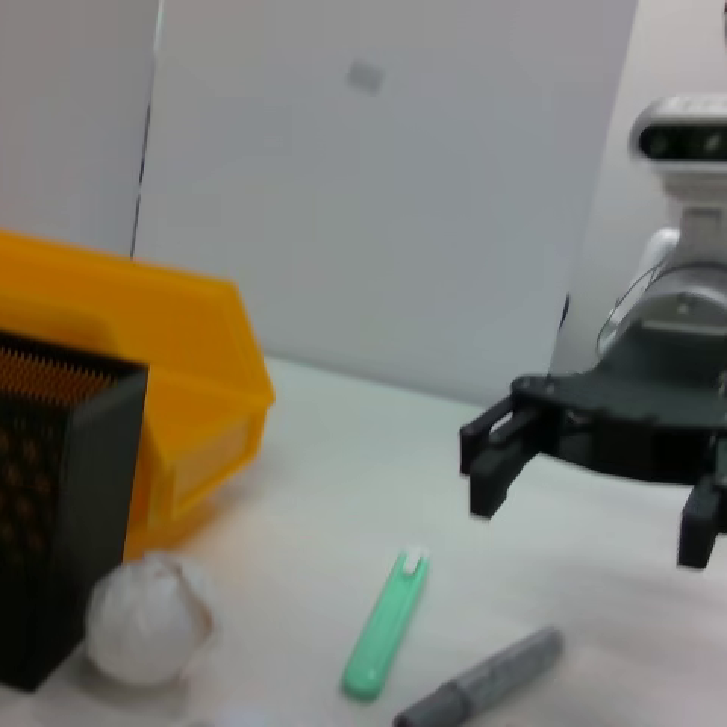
1. If this image were projected onto a see-through screen, is the pale paper ball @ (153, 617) on the left or right for viewers on the projector's side?
left
2. To set a cup down right next to the pale paper ball, which side of the image should it go on, left or right?
left
